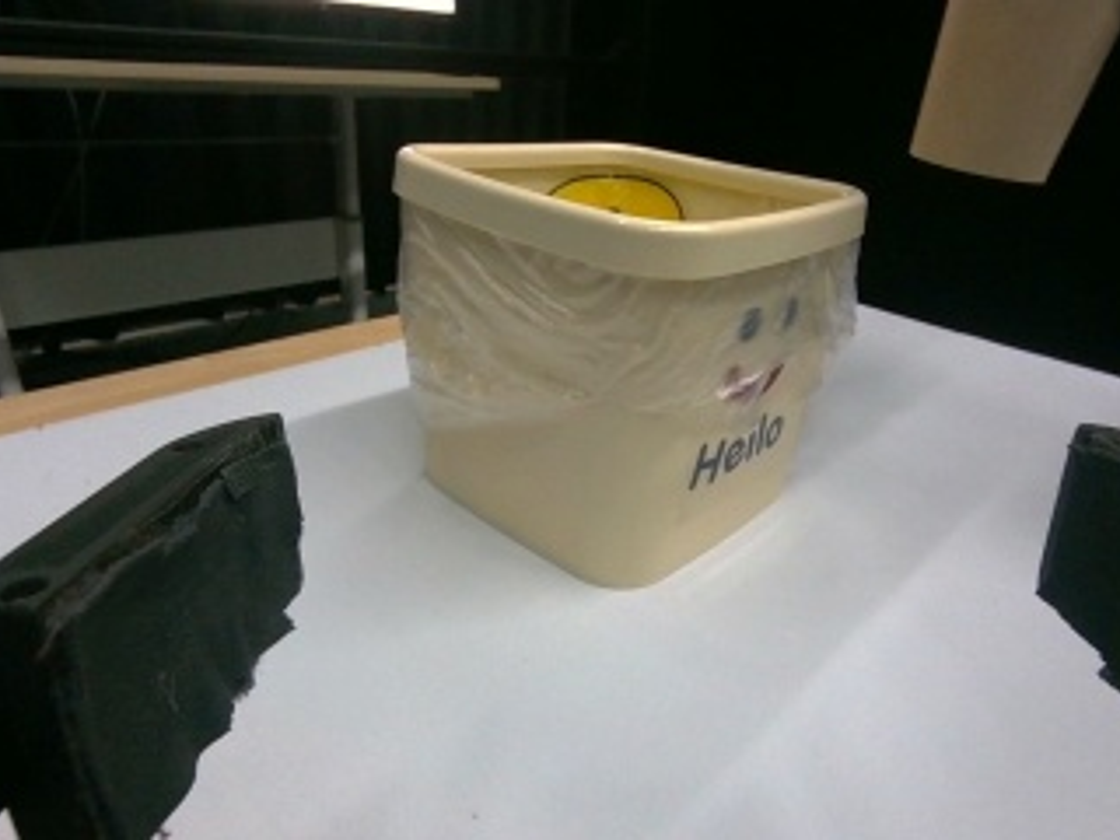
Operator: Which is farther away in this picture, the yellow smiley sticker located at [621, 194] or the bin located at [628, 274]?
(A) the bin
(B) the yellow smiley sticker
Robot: B
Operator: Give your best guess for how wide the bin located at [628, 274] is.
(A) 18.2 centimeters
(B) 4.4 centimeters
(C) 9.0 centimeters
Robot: A
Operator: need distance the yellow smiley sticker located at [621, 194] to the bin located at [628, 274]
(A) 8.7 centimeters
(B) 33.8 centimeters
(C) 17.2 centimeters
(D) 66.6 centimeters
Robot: C
